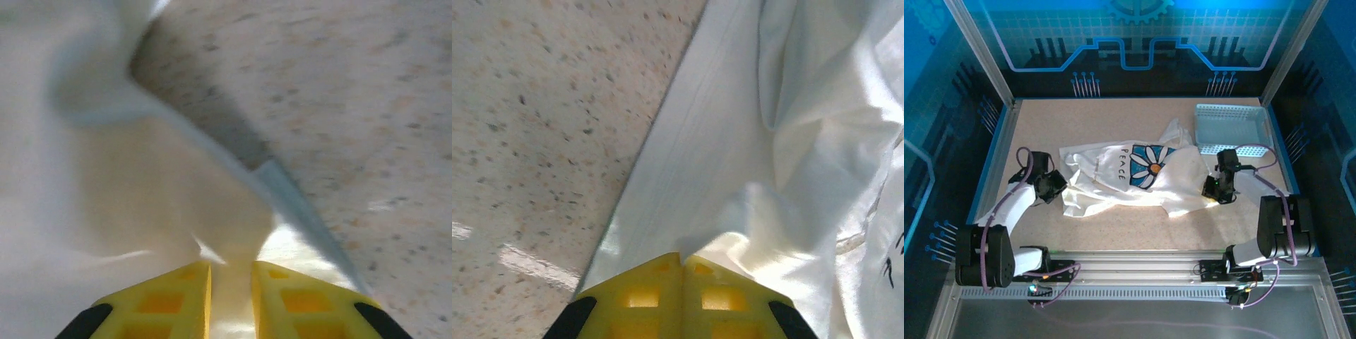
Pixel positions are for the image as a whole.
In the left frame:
| range to pixel [235, 264] | 10 centimetres |
| range to pixel [216, 181] | 9 centimetres |
| range to the shirt at [126, 211] | 10 centimetres |
| range to pixel [247, 103] | 9 centimetres |
| range to pixel [156, 61] | 9 centimetres |
| range to pixel [129, 80] | 9 centimetres |
| pixel [46, 287] depth | 13 centimetres |
